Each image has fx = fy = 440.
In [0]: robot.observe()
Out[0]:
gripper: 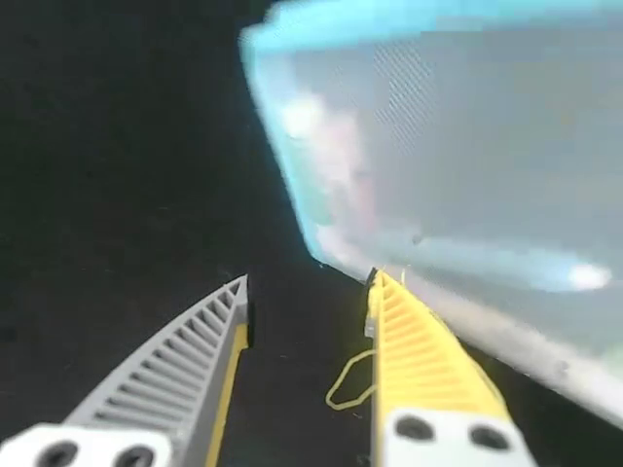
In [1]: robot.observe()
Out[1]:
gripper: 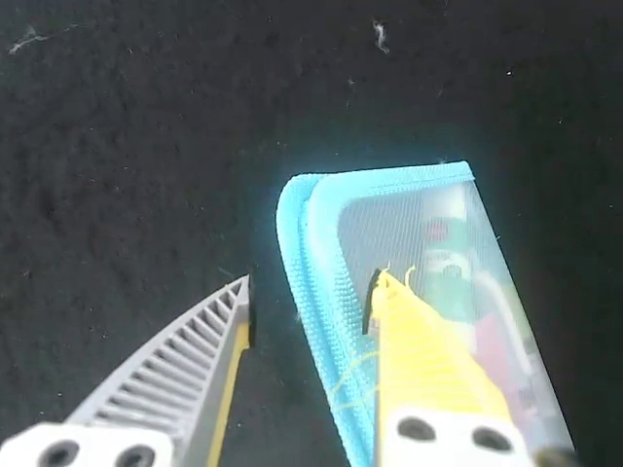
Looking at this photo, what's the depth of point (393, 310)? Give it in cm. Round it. 12 cm.
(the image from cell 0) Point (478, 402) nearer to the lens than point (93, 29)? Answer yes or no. Yes.
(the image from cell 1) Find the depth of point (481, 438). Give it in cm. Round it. 8 cm.
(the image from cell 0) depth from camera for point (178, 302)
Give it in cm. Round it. 25 cm.
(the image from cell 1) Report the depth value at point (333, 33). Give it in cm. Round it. 25 cm.
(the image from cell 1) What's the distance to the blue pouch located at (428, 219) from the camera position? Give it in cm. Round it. 19 cm.
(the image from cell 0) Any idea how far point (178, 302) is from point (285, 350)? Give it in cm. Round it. 7 cm.
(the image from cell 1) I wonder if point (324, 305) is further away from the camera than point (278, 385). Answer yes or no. No.
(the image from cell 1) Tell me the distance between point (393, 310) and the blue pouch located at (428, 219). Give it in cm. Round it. 8 cm.
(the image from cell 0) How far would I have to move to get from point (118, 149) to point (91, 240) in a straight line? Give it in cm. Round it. 6 cm.
